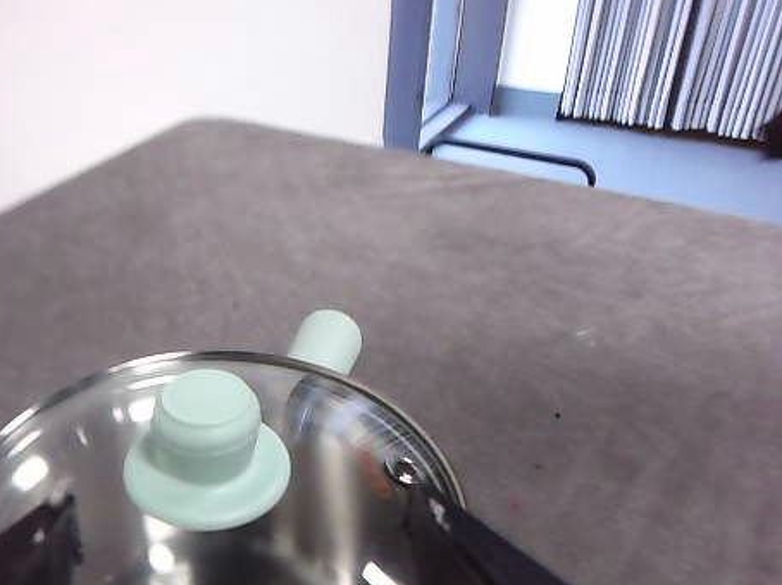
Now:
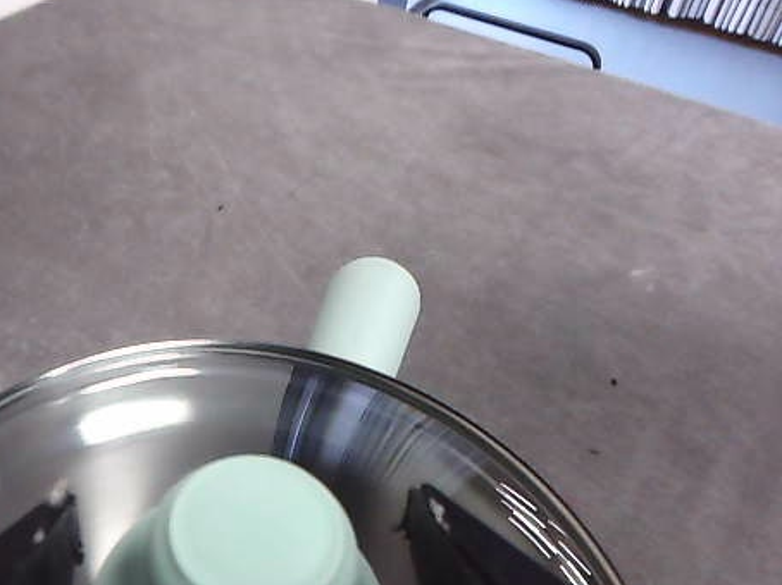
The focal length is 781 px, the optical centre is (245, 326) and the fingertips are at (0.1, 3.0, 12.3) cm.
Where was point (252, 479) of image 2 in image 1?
[206, 379]
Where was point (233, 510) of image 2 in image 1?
[194, 389]
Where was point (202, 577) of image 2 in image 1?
[176, 413]
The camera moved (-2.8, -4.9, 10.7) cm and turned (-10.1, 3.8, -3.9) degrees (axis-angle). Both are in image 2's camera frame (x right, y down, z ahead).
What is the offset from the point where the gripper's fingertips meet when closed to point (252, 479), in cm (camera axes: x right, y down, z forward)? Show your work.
Same point in image 1: (206, 379)
Lens distortion: small
Corrected for the turn = (206, 379) rotated by (10.1, -3.8, 3.9) degrees = (155, 236)
Shift in y = 236 - 479 = -243 px
Pixels from centre = 236 - 326 = -90 px
Depth = (focal length * move down - pixels from centre * move ahead) / shift = (781 * (-4.9) - (-90) * 10.7) / (-243) = (-3826.9 - (-963)) / (-243) = -2863.9 / (-243) = 11.8 cm
Right of the camera = (x - centre x) * depth / focal length = (252 - 245) * 11.8 / 781 = 0.1 cm
Down from the camera = (y - centre y) * depth / focal length = (479 - 326) * 11.8 / 781 = 2.3 cm
Offset = (right, down, depth) - fingertips = (0.1, 2.3, 11.8) - (0.1, 3.0, 12.3) = (0.0, -0.7, -0.5) cm
Between the fingers? yes
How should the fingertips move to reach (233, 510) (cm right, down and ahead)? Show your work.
Same point in image 1: (194, 389)
Lens distortion: small
Corrected for the turn = (194, 389) rotated by (10.1, -3.8, 3.9) degrees = (142, 246)
Shift in y = 246 - 510 = -264 px
Pixels from centre = 246 - 326 = -80 px
Depth = (focal length * move down - pixels from centre * move ahead) / shift = (781 * (-4.9) - (-80) * 10.7) / (-264) = (-3826.9 - (-856)) / (-264) = -2970.9 / (-264) = 11.3 cm
Right of the camera = (x - centre x) * depth / focal length = (233 - 245) * 11.3 / 781 = -0.2 cm
Down from the camera = (y - centre y) * depth / focal length = (510 - 326) * 11.3 / 781 = 2.7 cm
Offset = (right, down, depth) - fingertips = (-0.2, 2.7, 11.3) - (0.1, 3.0, 12.3) = (-0.3, -0.3, -1.0) cm
Between the fingers? yes
